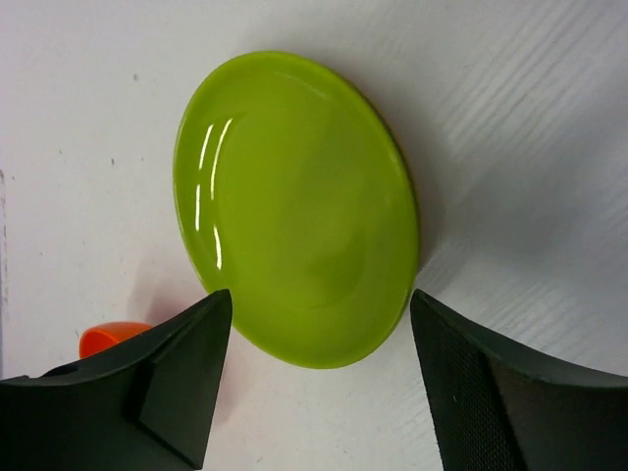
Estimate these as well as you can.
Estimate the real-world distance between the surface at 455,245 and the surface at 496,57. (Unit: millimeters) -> 75 mm.
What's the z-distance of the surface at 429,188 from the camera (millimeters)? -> 167 mm.
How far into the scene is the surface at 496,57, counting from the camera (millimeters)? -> 139 mm.
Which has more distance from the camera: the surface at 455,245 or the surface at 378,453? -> The surface at 378,453.
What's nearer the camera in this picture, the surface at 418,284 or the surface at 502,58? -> The surface at 502,58.
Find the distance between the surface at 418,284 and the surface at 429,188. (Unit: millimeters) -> 46 mm.
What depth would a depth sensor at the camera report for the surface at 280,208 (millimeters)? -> 202 mm.
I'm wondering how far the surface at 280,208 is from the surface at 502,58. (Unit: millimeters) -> 119 mm.
